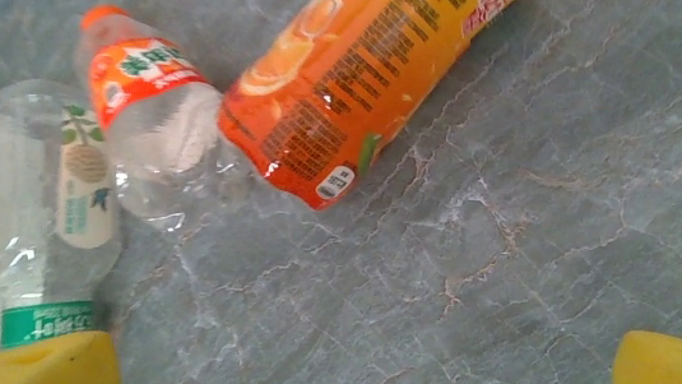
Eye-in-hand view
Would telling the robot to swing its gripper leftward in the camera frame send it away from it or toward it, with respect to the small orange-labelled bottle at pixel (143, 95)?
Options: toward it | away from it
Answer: toward it
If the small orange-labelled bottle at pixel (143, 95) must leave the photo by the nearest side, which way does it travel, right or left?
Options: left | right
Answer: left
